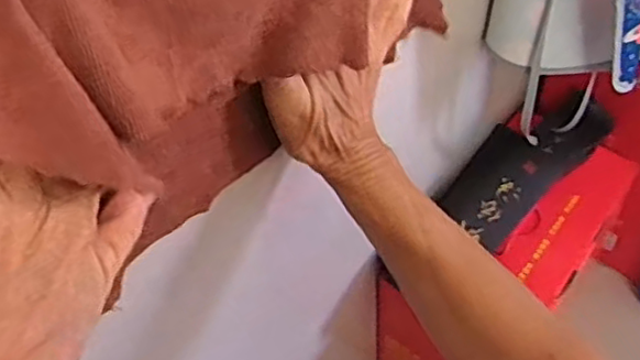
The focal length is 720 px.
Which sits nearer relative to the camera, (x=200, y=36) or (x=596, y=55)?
(x=200, y=36)

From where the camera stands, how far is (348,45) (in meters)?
0.363

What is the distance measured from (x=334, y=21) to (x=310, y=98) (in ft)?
0.143

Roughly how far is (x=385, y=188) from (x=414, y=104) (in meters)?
0.192

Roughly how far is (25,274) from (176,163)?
100 millimetres

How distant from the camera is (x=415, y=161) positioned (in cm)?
63.6

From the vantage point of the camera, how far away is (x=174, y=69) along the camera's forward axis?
1.012 feet

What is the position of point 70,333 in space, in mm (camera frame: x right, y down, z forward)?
(-92, 57, 292)

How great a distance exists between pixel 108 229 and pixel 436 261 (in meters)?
0.169

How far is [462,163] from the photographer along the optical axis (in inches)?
29.12

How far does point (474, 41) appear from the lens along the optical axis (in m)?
0.621

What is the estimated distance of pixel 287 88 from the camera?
1.203 ft

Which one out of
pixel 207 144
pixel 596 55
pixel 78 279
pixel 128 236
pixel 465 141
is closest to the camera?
pixel 78 279

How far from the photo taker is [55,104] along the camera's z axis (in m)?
0.253

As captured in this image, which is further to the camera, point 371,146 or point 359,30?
point 371,146

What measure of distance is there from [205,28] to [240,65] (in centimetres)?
3.7

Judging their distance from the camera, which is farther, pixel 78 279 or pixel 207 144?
pixel 207 144

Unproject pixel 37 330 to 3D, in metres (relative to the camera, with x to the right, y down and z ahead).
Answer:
(-0.099, 0.053, 0.280)

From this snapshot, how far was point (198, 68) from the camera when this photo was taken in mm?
321

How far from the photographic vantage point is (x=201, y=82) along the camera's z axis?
32.5 cm

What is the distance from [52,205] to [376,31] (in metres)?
0.208

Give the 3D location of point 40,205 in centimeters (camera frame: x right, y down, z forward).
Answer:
(-10.1, 0.8, 28.2)

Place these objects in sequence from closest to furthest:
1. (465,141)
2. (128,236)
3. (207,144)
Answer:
(128,236) → (207,144) → (465,141)
